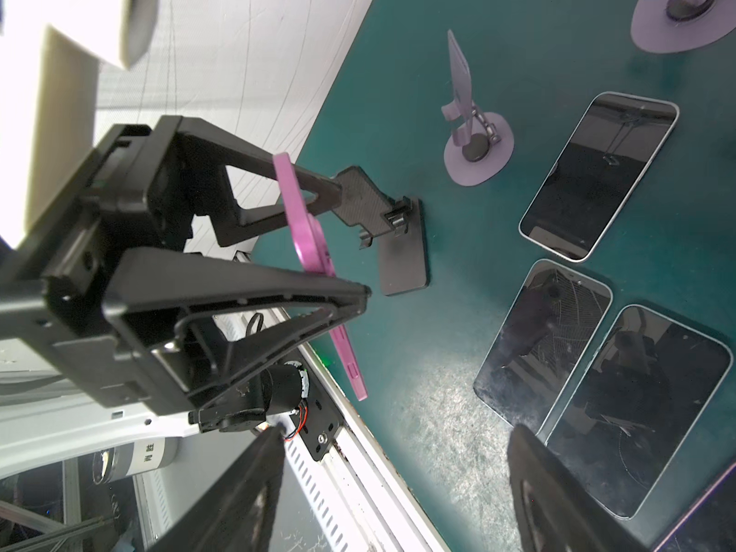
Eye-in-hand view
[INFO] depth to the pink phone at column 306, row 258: 11.7 cm
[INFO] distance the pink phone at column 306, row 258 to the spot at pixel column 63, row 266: 6.8 cm
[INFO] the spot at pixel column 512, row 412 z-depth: 28.5 cm
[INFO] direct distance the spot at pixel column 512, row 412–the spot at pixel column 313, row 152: 50.2 cm
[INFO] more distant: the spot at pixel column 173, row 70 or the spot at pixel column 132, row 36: The spot at pixel column 173, row 70
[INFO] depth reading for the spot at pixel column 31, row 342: 9.7 cm
